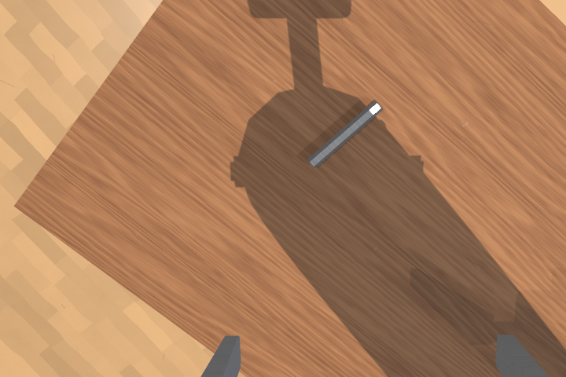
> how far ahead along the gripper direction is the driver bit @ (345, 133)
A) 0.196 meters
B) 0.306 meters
A)
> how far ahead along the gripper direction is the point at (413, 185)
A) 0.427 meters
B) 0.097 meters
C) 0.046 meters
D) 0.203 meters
D)
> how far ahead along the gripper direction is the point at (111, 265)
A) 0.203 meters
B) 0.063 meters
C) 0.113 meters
A)
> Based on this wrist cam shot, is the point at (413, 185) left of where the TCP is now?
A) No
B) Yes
A)
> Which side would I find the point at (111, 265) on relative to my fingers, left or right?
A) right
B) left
B)
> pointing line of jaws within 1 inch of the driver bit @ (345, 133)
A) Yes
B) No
B)
